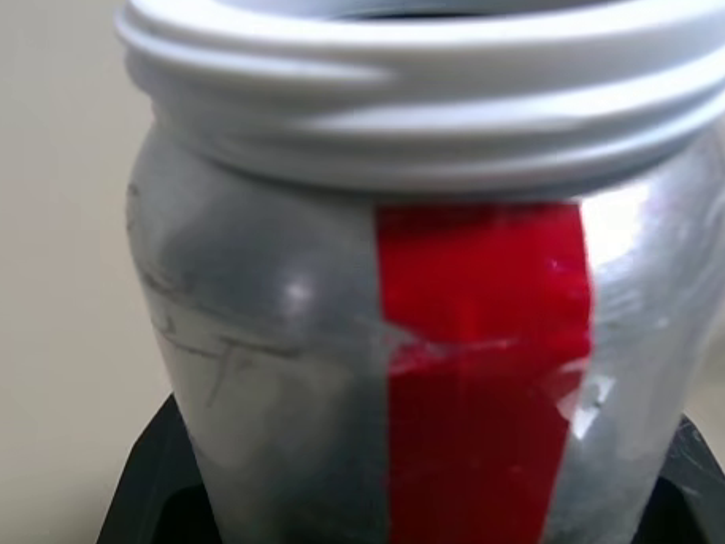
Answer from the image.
pixel x=195, y=514 vs the bottle @ x=433, y=291, which is further away -> Pixel x=195, y=514.
Camera distance of pixel x=451, y=357 (cm)? A rough figure will do. Say it as you would aloud. -> Five centimetres.
What's the distance to pixel x=451, y=260 from the camera position (cm)? A rough figure will do. Say it as you would aloud. -> Six centimetres.
Pixel x=408, y=540 is how far from the camera (cm)? A rough figure will do. Say it as you would aloud. -> Six centimetres.
Estimate how far from the lens pixel x=703, y=503 is. Measure in cm. A rough figure will do. Say it as you would aloud. -> Seven centimetres.
Where along the depth axis is pixel x=468, y=460, counting from the camera (cm)? A rough figure will do. Say it as you would aloud. -> Six centimetres.
Kindly provide the distance between the bottle @ x=433, y=291 and pixel x=468, y=460. Measure in cm. A rough figure will do. Say it as you would aloud. -> Two centimetres.
